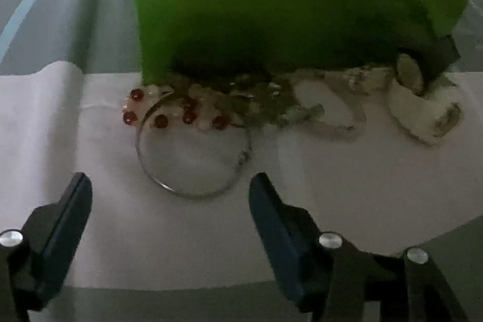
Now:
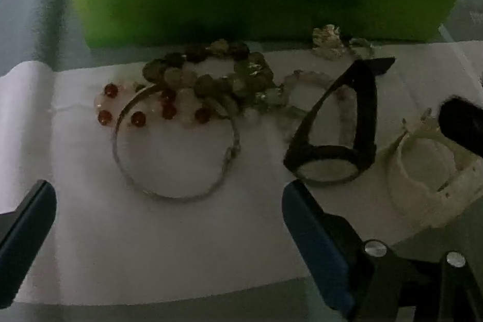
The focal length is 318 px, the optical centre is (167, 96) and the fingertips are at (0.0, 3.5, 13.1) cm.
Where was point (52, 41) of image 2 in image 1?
[83, 46]
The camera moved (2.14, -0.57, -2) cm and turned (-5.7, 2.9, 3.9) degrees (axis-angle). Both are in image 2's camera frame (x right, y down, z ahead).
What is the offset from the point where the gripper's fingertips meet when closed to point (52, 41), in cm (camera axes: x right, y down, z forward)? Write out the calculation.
Match in image 1: (83, 46)
Lens distortion: too large to triangulate
Estimated depth ≈ 19.4 cm
Right of the camera ≈ -7.4 cm
Down from the camera ≈ -3.6 cm
Offset = (right, down, depth) - fingertips = (-7.4, -3.6, 19.4) - (0.0, 3.5, 13.1) = (-7.4, -7.1, 6.3) cm
If I closed now, would that point be between the fingertips? no
